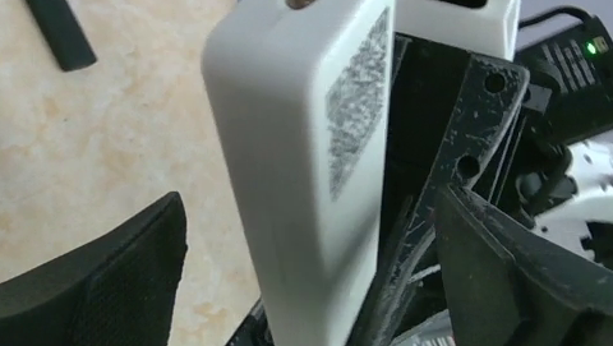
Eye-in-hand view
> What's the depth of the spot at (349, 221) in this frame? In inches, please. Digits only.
5.1
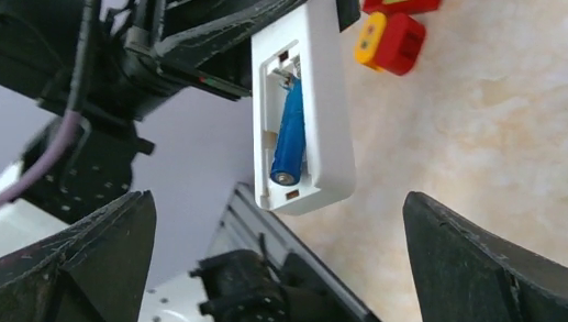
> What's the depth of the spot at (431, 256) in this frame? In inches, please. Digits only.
4.8
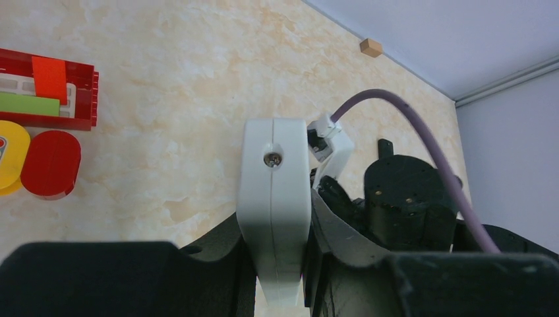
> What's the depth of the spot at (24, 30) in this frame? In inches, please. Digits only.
12.0
